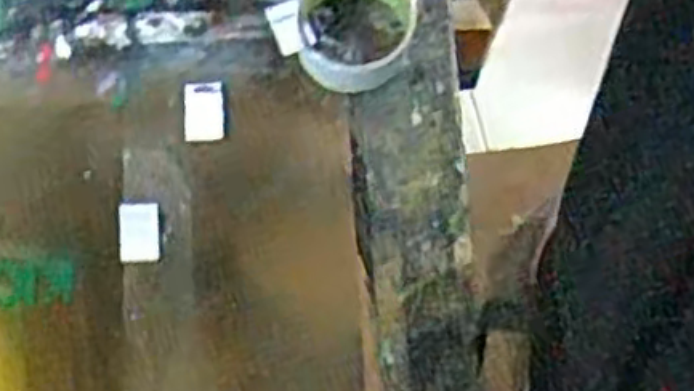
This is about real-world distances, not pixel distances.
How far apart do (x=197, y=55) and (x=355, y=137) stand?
135 mm

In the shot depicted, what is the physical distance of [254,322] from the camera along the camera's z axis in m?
0.681

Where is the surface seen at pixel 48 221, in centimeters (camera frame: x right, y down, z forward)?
(-21.9, 1.9, 71.0)

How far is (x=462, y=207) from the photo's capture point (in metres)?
0.705

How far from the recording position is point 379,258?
2.287ft

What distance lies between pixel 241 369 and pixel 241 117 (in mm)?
182

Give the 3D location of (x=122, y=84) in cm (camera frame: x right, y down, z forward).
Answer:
(-16.9, -8.4, 73.2)

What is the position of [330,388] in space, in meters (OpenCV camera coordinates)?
(-0.011, 0.132, 0.673)

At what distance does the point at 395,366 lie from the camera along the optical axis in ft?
2.228

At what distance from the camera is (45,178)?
2.344 feet

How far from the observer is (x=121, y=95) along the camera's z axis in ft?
2.401

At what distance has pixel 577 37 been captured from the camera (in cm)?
183.2

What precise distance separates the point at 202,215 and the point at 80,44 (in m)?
0.164

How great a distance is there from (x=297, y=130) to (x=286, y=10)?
9.2 cm

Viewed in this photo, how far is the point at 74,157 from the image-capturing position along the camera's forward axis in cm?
72.1

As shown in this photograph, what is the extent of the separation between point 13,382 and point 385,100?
337 mm

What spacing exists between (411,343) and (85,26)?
335mm

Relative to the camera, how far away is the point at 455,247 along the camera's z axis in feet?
2.292
